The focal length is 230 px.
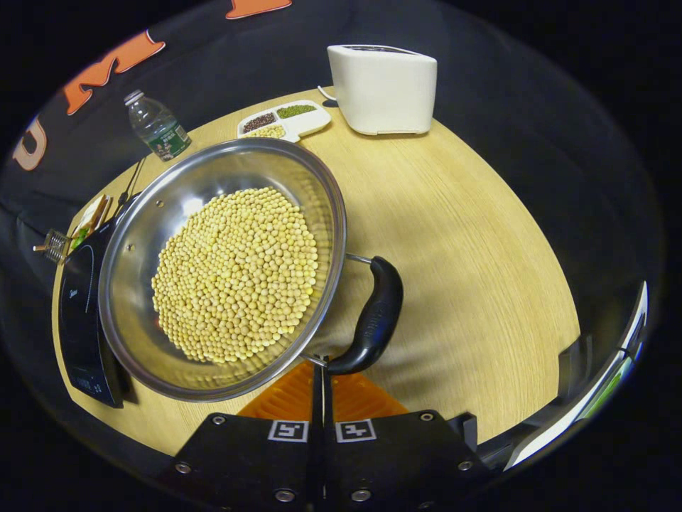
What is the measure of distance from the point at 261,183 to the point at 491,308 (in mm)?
263

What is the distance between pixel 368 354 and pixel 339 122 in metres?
0.368

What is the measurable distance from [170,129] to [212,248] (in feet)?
0.745

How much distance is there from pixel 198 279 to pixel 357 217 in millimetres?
172

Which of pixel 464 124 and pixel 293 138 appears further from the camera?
pixel 464 124

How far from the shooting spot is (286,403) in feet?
0.272

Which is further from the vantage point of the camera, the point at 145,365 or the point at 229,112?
the point at 229,112

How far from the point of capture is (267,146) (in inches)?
7.36

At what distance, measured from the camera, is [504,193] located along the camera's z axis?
21.8 centimetres

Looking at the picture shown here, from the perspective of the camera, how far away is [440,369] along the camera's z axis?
0.485 ft

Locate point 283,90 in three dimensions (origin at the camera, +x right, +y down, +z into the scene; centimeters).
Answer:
(-14.1, -51.6, 45.1)

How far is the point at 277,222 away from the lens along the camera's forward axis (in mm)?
205

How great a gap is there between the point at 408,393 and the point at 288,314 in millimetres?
121

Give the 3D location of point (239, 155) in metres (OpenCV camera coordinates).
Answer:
(-0.103, -0.121, 0.199)

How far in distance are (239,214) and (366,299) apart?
0.515ft

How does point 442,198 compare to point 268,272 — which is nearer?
point 268,272

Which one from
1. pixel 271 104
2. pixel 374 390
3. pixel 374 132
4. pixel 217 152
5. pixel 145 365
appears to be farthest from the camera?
pixel 271 104

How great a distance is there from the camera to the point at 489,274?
0.587ft

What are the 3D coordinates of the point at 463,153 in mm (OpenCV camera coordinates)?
(175, -162, 256)

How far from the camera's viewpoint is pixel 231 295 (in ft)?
0.589

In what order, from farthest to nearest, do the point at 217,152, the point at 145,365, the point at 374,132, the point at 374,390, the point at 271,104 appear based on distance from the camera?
the point at 271,104
the point at 374,132
the point at 217,152
the point at 145,365
the point at 374,390

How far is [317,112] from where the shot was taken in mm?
316

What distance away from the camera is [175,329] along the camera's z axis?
0.167 meters
